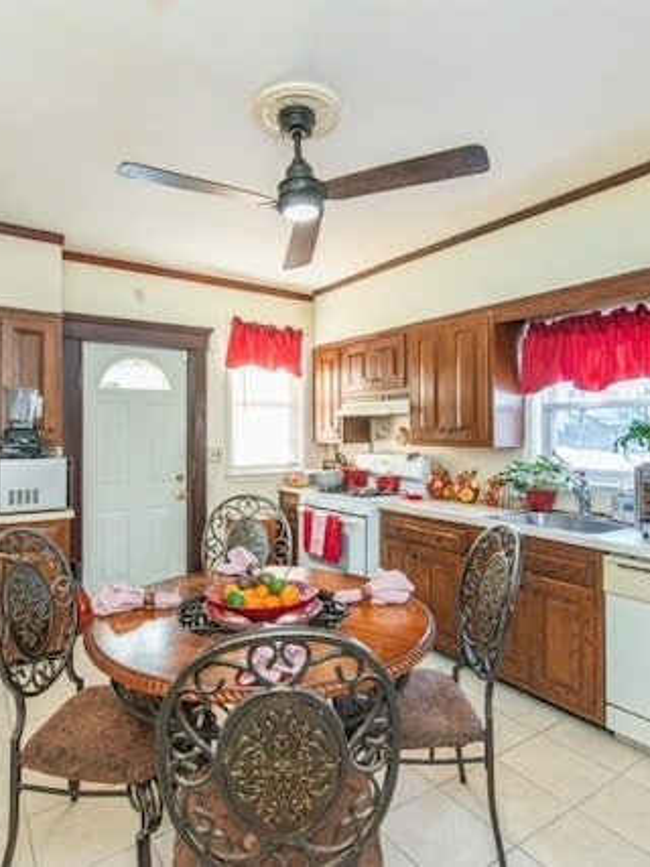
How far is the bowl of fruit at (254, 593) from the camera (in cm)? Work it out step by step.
Endpoints: (206, 599), (318, 592)
Actual size ≈ 36.9 cm
Size in pixels = sqrt((318 - 206)^2 + (599 - 592)^2) = 112 px
Focal length ≈ 570 px
Distance from the camera = focal length * actual size / size in pixels = 570 * 36.9 / 112 = 187.8 cm
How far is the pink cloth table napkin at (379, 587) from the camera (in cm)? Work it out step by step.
Endpoints: (334, 594), (413, 595)
Actual size ≈ 29.2 cm
Size in pixels = sqrt((413 - 334)^2 + (595 - 594)^2) = 79 px
Distance from the camera = focal length * actual size / size in pixels = 570 * 29.2 / 79 = 210.7 cm
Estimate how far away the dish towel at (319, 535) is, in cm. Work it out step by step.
Endpoints: (322, 509), (322, 561)
Actual size ≈ 37.2 cm
Size in pixels = 561 - 509 = 52 px
Distance from the camera = focal length * actual size / size in pixels = 570 * 37.2 / 52 = 407.8 cm
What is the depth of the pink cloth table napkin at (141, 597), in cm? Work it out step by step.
Endpoints: (89, 603), (180, 593)
Actual size ≈ 32.4 cm
Size in pixels = sqrt((180 - 89)^2 + (603 - 593)^2) = 92 px
Distance from the camera = focal length * actual size / size in pixels = 570 * 32.4 / 92 = 200.7 cm
